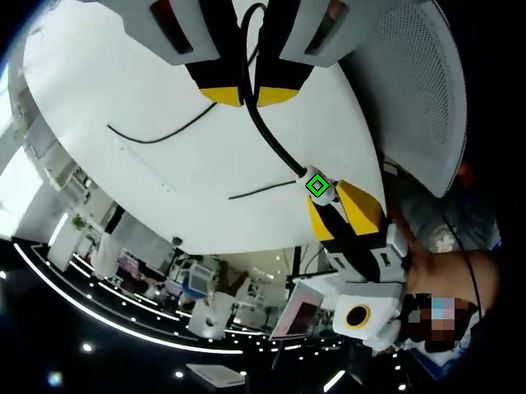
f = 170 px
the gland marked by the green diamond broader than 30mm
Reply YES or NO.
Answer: NO
